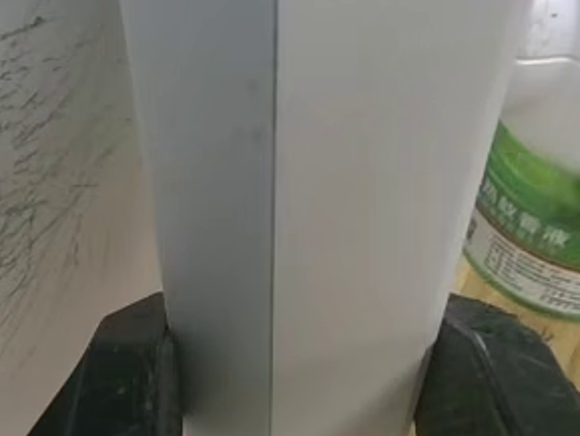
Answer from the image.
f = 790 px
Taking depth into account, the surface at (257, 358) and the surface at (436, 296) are 1.9 cm apart.
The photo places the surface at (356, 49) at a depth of 6.1 cm.
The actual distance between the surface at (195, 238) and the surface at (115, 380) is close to 1.5 cm.
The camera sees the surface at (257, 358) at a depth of 8.0 cm.
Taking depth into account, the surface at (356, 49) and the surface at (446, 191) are 1.6 cm apart.
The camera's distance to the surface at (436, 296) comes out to 7.7 cm.
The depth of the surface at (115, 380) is 7.2 cm.
